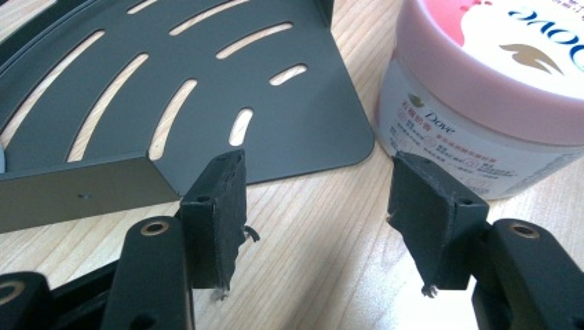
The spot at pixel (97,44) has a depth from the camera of 188 millimeters.
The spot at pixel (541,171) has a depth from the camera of 114 millimeters.
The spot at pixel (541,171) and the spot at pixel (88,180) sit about 171 millimeters from each other.
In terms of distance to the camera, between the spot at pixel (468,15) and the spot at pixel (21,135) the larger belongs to the spot at pixel (21,135).
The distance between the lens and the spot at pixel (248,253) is 128 millimeters.
